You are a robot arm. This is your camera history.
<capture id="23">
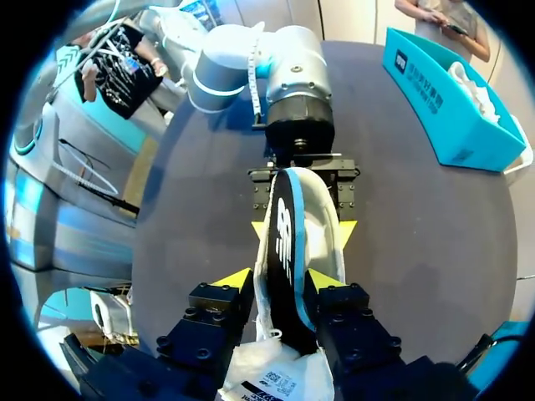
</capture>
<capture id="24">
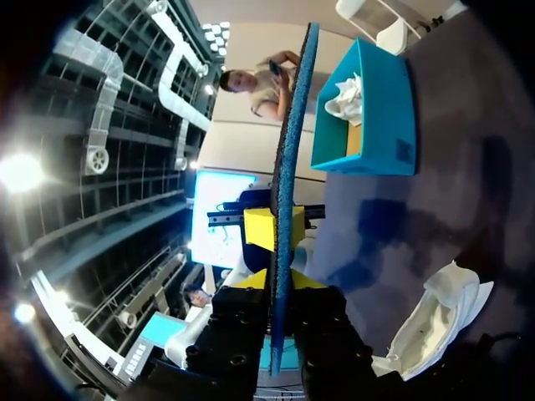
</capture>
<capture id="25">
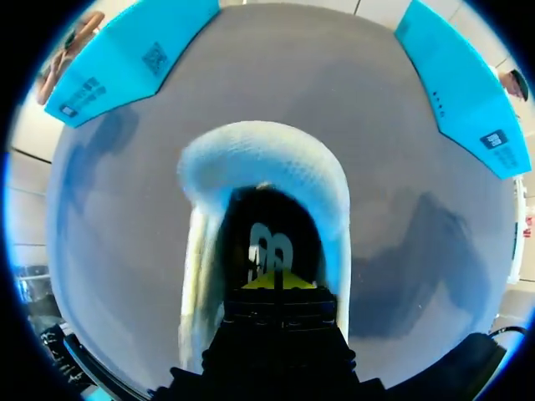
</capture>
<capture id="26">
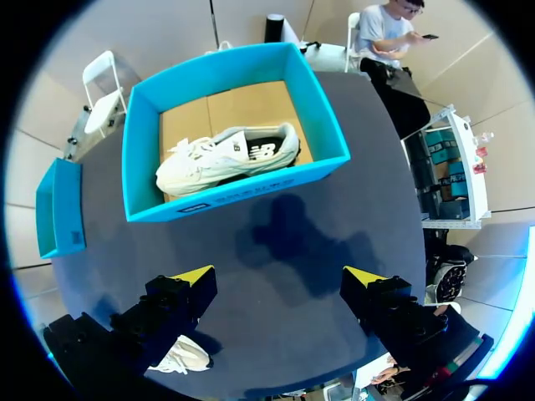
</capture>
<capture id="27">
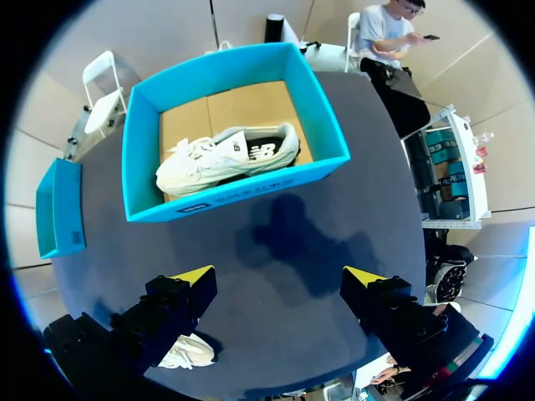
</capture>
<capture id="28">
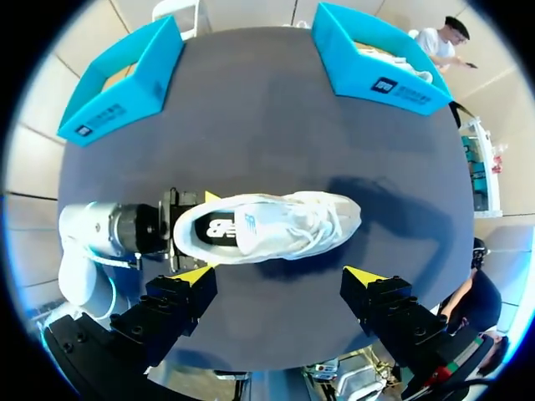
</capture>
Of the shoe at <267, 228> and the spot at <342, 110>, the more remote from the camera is the spot at <342, 110>.
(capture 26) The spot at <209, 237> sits 35.2 cm from the camera.
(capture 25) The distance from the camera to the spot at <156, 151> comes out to 15.5 cm.
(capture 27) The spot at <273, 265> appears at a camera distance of 36.2 cm.
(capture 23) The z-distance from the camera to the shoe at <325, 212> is 14.6 cm.
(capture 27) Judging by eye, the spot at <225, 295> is 34.6 cm from the camera.
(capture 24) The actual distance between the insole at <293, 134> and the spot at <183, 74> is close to 589.5 cm.
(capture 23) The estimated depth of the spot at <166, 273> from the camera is 25.8 cm.
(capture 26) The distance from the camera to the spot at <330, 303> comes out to 36.9 cm.
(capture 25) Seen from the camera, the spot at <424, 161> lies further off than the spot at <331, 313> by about 8.7 cm.
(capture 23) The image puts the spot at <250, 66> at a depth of 18.1 cm.
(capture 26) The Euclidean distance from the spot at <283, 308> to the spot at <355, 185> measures 33.7 cm.
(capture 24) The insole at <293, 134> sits 7.1 cm from the camera.
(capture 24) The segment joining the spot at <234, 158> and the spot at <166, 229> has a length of 446.5 cm.
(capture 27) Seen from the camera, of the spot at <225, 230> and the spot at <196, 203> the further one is the spot at <225, 230>.
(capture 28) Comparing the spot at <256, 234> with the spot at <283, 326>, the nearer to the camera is the spot at <256, 234>.
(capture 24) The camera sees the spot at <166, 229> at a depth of 476.2 cm.
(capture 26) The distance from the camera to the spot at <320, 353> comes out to 35.4 cm.
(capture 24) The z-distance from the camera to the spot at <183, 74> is 353.2 cm.
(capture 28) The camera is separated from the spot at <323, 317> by 30.7 cm.
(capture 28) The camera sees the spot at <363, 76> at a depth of 26.3 cm.
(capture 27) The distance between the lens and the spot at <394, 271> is 39.4 cm.
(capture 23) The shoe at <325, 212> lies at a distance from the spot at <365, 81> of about 39.1 cm.
